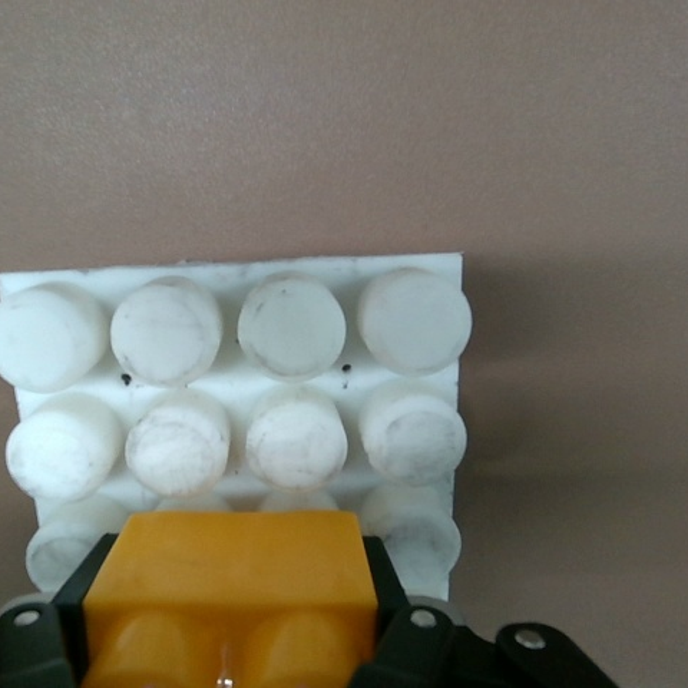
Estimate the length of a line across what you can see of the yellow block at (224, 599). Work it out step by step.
Actual size: about 5.9 cm
Endpoints: (85, 599), (376, 599)
Apparent size = 376 - 85 = 291 px
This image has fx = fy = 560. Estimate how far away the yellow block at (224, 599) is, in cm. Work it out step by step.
Distance = focal length * actual size / apparent size = 560 * 5.9 / 291 = 11.4 cm
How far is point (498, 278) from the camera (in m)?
0.16
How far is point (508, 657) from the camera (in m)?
0.10
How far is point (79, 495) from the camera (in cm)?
14.3
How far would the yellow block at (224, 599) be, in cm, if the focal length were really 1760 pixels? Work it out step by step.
Distance = focal length * actual size / apparent size = 1760 * 5.9 / 291 = 35.7 cm
